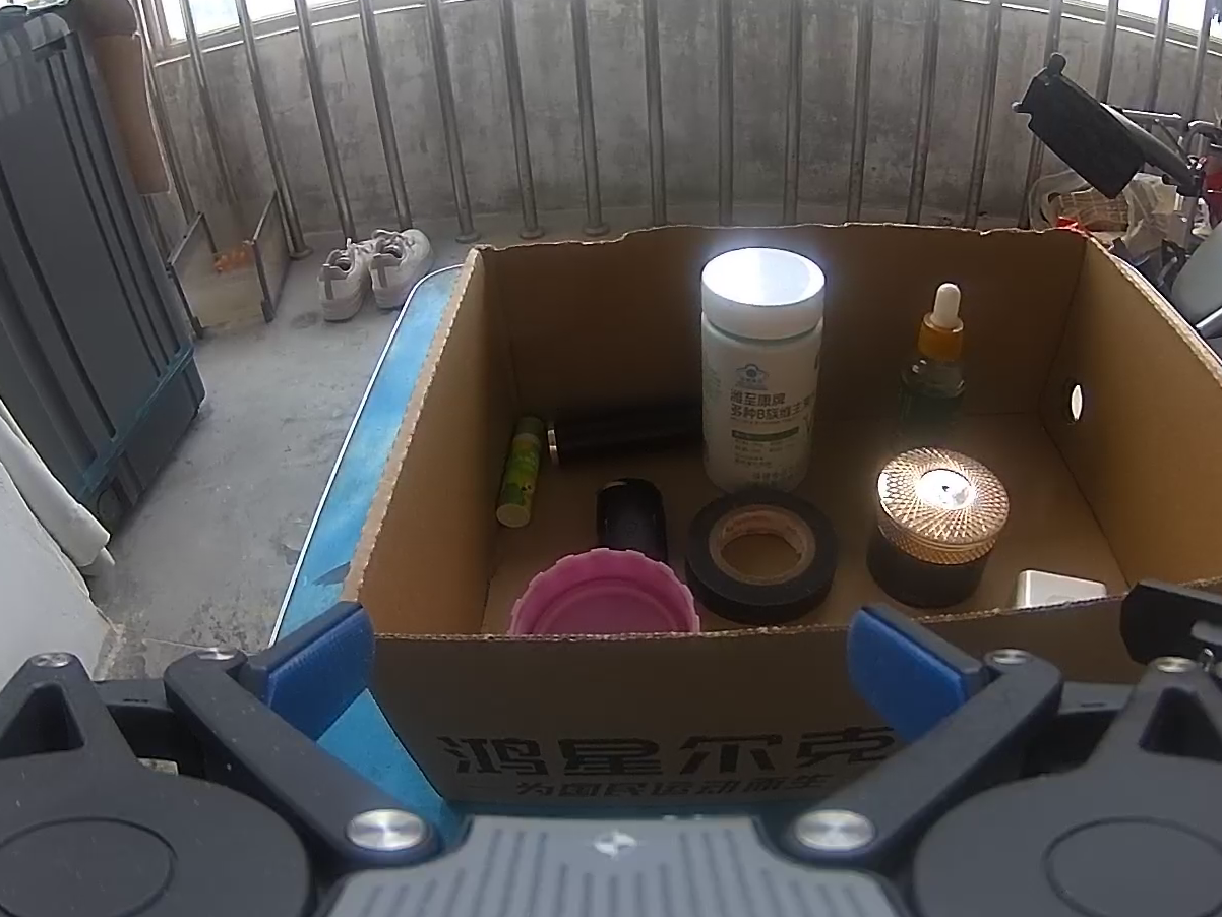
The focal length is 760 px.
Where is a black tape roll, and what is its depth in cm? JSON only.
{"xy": [748, 599], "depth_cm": 30.1}
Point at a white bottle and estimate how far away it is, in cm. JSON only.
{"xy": [759, 296], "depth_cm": 30.1}
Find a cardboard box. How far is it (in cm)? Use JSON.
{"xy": [1172, 479], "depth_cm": 26.2}
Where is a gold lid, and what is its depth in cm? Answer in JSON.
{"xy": [940, 507], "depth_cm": 28.9}
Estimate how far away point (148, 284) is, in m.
1.080
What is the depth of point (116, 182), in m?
0.970
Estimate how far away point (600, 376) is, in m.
0.385
